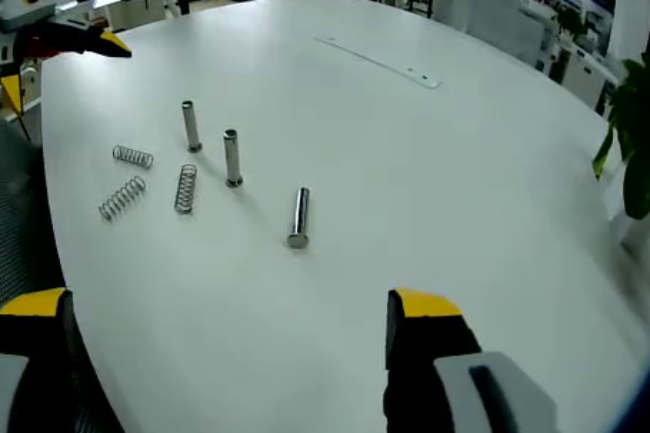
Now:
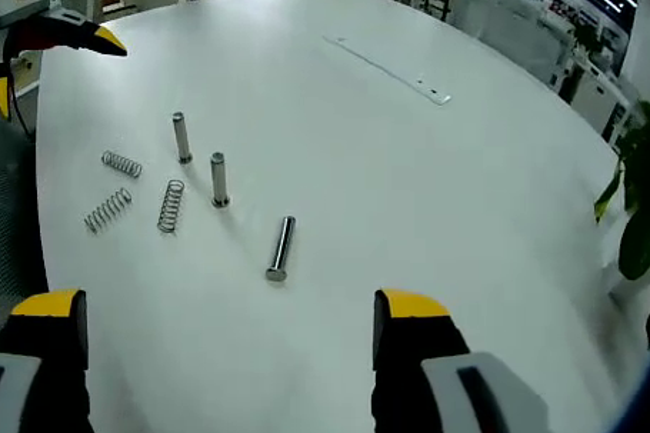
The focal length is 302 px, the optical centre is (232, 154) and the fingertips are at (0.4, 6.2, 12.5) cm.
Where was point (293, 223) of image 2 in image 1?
[308, 194]
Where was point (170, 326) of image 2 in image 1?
[193, 301]
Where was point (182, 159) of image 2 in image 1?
[191, 148]
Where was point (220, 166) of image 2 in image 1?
[233, 144]
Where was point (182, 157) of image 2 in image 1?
[191, 147]
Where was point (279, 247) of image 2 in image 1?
[296, 216]
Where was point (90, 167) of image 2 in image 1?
[101, 162]
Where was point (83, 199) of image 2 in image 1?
[96, 190]
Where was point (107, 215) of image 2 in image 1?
[122, 202]
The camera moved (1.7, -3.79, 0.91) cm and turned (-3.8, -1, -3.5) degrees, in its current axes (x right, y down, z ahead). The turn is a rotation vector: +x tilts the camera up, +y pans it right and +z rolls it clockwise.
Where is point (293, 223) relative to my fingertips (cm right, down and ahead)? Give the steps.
Same point in image 1: (308, 194)
Lens distortion: small
Without the rotation = (308, 194) rotated by (3.8, 1, 3.5) degrees = (311, 179)
Disparity in y = 179 - 223 = -44 px
Pixels from centre = 179 - 154 = 25 px
Depth = (focal length * move down - pixels from centre * move ahead) / disparity = (302 * (-3.79) - 25 * 0.91) / (-44) = (-1144.58 - 22.75) / (-44) = -1167.33 / (-44) = 26.5 cm
Right of the camera ~ 5.5 cm
Down from the camera ~ 6.2 cm
From the fingertips = (right, down, depth) - fingertips = (5.5, 6.2, 26.5) - (0.4, 6.2, 12.5) = (5.1, 0.0, 14.0) cm
Is that point where the fingertips would close? no
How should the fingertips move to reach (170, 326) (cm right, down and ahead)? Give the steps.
Same point in image 1: (193, 301)
Lens distortion: too large to triangulate
Depth by eye ~ 20.0 cm
Right of the camera ~ -4.7 cm
Down from the camera ~ 13.1 cm
From the fingertips = (right, down, depth) - fingertips = (-4.7, 13.1, 20.0) - (0.4, 6.2, 12.5) = (-5.1, 6.9, 7.5) cm
Is that point where the fingertips would close? no
